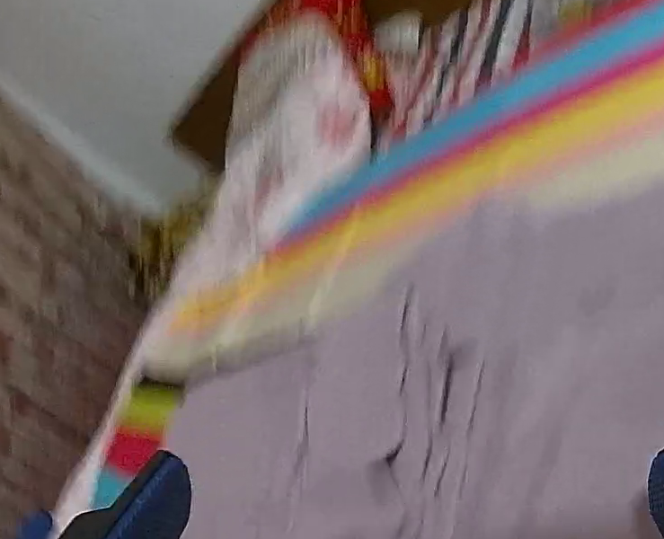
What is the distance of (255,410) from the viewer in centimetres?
38.9

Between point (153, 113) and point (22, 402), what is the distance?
131.8 cm

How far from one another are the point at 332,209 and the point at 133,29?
1.832 metres

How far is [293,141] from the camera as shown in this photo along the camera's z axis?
135.5 cm

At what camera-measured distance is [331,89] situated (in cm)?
128.6

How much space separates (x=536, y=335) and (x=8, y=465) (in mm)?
2217

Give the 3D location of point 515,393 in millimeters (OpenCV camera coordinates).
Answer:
(70, 47, 201)

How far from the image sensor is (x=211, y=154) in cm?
233.4

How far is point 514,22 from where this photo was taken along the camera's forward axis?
3.873 feet

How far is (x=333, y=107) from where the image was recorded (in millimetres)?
1269

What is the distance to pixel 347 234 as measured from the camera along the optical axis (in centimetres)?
50.0

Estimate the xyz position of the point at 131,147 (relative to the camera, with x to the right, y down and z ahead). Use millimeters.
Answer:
(-972, -582, 2505)

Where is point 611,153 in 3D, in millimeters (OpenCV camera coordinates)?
(142, -62, 257)

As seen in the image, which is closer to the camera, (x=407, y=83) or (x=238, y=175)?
(x=407, y=83)

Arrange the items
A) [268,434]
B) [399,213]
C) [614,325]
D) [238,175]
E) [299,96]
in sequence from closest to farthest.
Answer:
[614,325], [268,434], [399,213], [299,96], [238,175]

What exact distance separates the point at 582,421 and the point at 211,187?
2.385m

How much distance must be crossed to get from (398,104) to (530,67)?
3.174ft

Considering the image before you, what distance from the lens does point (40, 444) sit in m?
1.927

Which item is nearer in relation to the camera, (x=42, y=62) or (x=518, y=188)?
(x=518, y=188)

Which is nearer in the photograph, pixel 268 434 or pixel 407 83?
pixel 268 434

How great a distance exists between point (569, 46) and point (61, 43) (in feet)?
7.828

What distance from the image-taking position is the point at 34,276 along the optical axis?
2198 mm

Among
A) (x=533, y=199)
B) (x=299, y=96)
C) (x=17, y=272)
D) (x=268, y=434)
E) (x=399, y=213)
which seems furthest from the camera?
(x=17, y=272)
